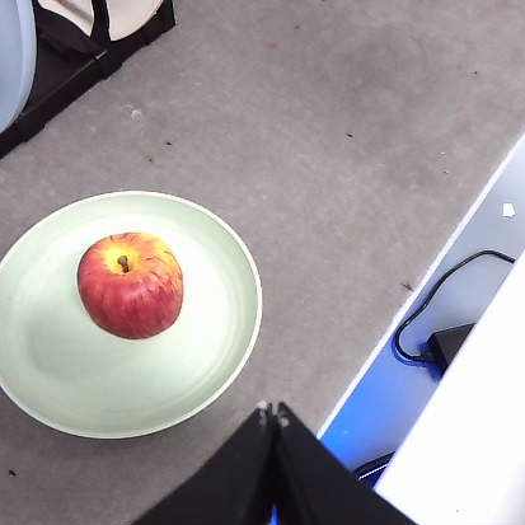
[request] Between saying the green plate at (61, 368) is on the photo's right and saying it is on the photo's left, which is the mistake, the first or the second?
[reply] The first.
[request] To fix the centring error on the apple, should the camera be rotated left or right?
[reply] Left.
